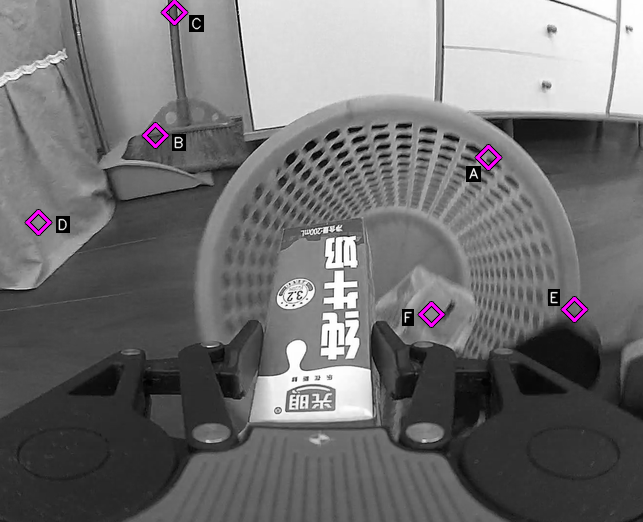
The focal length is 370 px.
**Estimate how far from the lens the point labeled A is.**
19.7 centimetres.

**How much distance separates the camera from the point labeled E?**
17.7 centimetres.

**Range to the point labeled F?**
28.3 centimetres.

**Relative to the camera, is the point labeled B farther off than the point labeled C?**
Yes.

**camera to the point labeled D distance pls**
50.7 centimetres.

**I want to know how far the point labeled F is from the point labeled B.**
73.1 centimetres.

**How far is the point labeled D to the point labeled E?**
74.6 centimetres.

